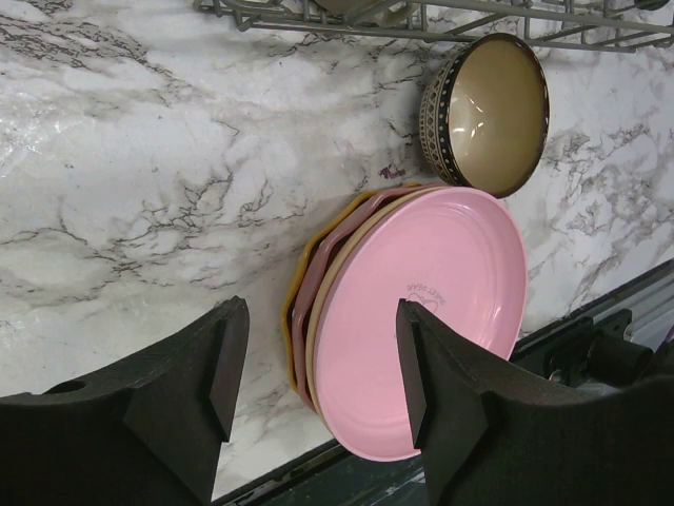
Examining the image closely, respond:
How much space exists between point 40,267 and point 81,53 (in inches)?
4.39

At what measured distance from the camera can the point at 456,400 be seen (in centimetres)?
8.1

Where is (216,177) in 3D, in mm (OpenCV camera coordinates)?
(-76, -49, 253)

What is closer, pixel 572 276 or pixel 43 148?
pixel 43 148

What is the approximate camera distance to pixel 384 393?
0.30m

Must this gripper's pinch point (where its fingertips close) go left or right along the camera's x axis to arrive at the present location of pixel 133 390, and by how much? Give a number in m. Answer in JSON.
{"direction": "left", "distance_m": 0.028}

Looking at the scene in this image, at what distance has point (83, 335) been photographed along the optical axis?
0.756ft

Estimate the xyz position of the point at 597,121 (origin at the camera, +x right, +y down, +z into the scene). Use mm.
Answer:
(293, -155, 465)

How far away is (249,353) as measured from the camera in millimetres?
288

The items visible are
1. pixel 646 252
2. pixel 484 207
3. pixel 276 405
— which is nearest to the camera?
pixel 484 207

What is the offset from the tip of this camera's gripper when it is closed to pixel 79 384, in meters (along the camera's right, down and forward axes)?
(-0.041, 0.004, -0.075)

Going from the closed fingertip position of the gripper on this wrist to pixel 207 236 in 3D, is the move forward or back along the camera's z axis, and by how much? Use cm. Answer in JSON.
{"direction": "forward", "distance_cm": 10.8}

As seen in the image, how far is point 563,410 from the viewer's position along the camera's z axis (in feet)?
0.14

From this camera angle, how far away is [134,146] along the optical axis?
0.741 ft

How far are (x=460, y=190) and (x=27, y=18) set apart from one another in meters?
0.24

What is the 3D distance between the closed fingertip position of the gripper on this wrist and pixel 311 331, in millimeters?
92

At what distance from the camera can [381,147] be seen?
1.029 ft

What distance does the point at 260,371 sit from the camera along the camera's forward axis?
295 mm

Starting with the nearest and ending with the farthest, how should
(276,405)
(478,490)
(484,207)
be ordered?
1. (478,490)
2. (484,207)
3. (276,405)

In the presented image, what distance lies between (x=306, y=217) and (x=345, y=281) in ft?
0.22

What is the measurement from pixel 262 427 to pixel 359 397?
3.08 inches

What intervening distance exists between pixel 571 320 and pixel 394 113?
14.70 inches

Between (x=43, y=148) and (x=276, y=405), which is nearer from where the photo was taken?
(x=43, y=148)

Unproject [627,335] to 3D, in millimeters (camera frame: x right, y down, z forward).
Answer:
(416, 113, 593)

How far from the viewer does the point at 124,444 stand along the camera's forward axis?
2.50 inches

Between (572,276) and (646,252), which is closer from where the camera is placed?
(572,276)

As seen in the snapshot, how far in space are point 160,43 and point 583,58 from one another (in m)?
0.42
